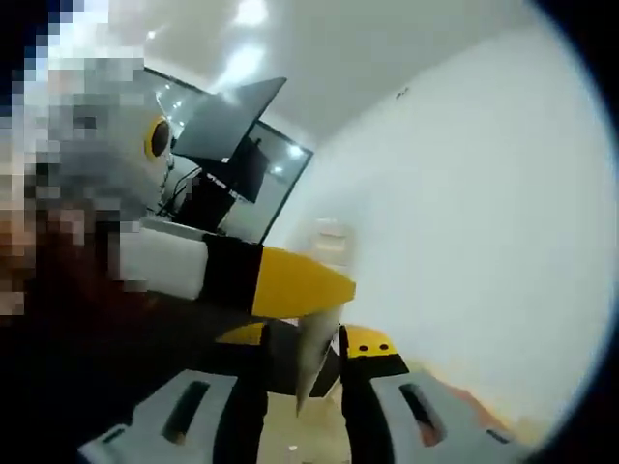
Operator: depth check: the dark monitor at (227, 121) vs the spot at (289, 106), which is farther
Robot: the spot at (289, 106)
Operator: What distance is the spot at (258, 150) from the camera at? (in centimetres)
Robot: 122.5 centimetres
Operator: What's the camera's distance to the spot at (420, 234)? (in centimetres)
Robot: 54.0 centimetres
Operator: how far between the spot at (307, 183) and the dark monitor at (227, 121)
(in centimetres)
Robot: 153.5 centimetres
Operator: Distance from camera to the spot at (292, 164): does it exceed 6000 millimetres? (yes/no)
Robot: no
